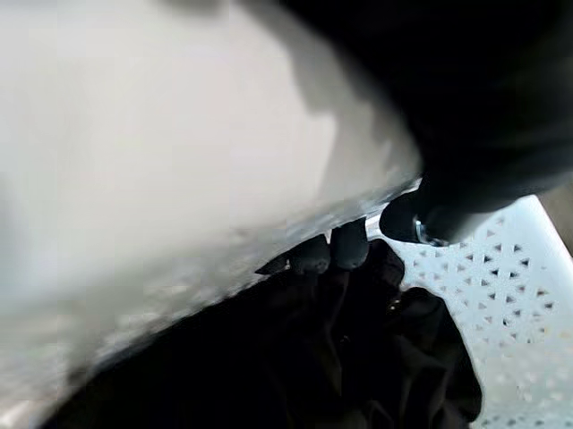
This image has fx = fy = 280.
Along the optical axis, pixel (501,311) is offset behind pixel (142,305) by 0.135 m.
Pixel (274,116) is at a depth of 0.049 m.
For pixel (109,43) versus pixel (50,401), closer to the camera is pixel (109,43).
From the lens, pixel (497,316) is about 0.204 m away.
